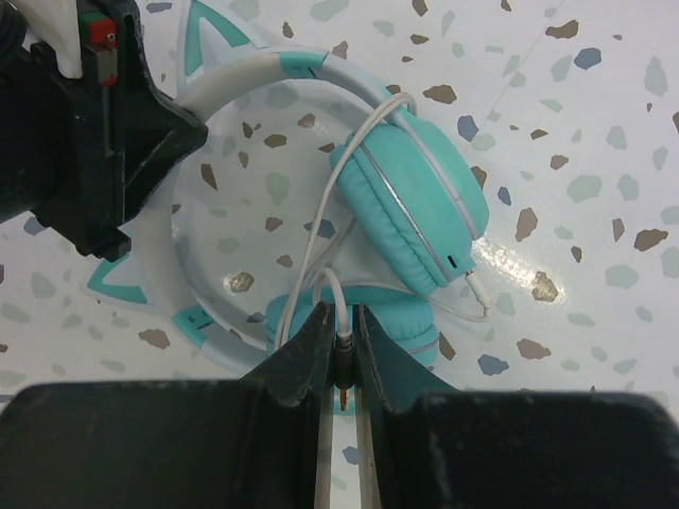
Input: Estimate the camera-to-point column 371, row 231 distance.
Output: Roughly 7.8 inches.
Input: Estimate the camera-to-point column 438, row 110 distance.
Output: Roughly 9.9 inches.
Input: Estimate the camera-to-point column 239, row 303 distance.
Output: Roughly 10.4 inches.
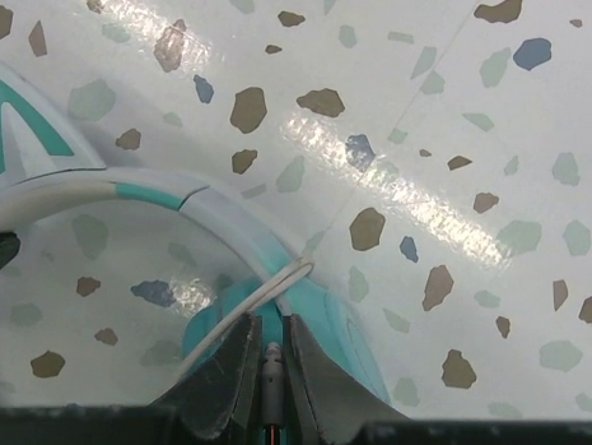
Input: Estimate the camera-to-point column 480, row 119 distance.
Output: Roughly 8.5 inches.
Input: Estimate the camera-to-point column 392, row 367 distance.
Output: Roughly 8.8 inches.
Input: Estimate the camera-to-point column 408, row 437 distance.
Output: Roughly 1.3 inches.
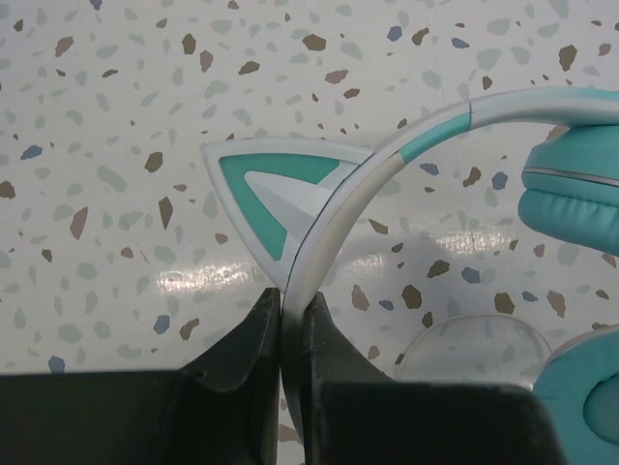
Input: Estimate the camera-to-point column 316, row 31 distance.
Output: Roughly 13.1 inches.
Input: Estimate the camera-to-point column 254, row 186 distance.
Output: Roughly 4.6 inches.
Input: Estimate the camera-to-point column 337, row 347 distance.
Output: Roughly 3.5 inches.
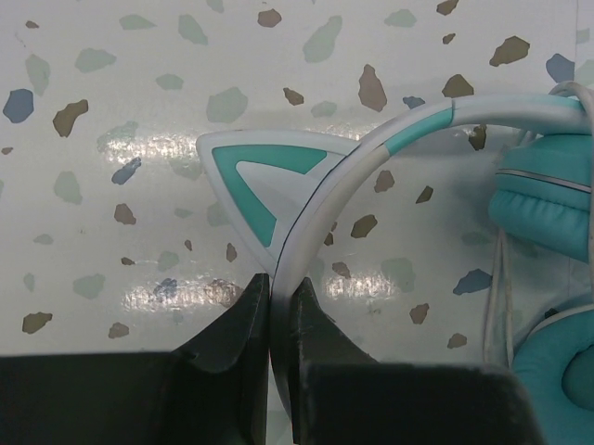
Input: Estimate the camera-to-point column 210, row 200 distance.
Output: Roughly 6.5 inches.
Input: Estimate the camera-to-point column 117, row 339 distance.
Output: Roughly 6.7 inches.
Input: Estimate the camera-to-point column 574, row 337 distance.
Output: Roughly 6.1 inches.
